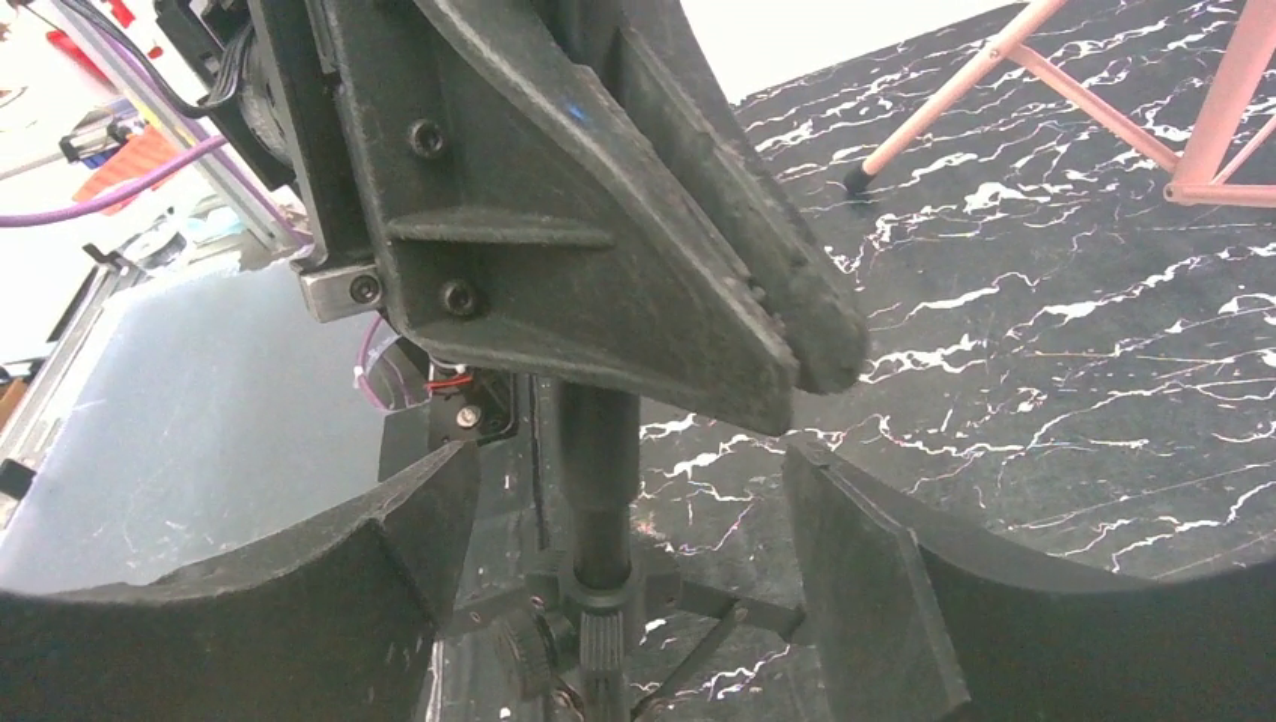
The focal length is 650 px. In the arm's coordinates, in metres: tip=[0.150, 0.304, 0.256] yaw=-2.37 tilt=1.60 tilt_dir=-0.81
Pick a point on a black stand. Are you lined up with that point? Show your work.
Black stand: at (604, 585)
Where the gripper would land if lowered vertically: (630, 451)
Offset right in the picture ~ -0.015 m
Offset up in the picture ~ -0.018 m
Picture right, in the arm's axes = (cos(yaw), sin(yaw)) = (cos(-2.37), sin(-2.37)) = (-0.717, -0.697)
Picture up, in the arm's axes = (-sin(yaw), cos(yaw)) = (0.697, -0.717)
Move = offset right * picture right + offset up * picture up = -0.015 * (-0.717, -0.697) + (-0.018) * (0.697, -0.717) = (-0.002, 0.023) m
New position = tip + move = (0.150, 0.304) + (-0.002, 0.023) = (0.148, 0.327) m
Distance to move = sqrt((-0.002)**2 + 0.023**2) = 0.023 m
Lined up (within 0.02 m)? 0.023 >= 0.02, so no
